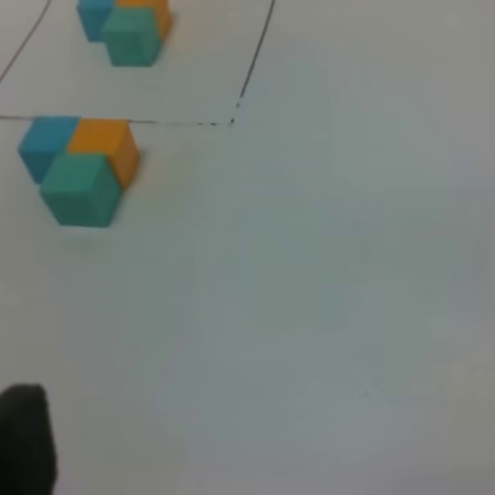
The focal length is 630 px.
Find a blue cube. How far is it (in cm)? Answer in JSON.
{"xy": [47, 138], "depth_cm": 48.8}
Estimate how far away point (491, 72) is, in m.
0.545
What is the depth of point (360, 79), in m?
0.557
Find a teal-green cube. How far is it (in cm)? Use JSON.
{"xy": [81, 191], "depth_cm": 44.8}
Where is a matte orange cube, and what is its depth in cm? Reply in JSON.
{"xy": [104, 136], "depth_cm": 48.3}
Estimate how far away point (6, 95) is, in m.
0.593
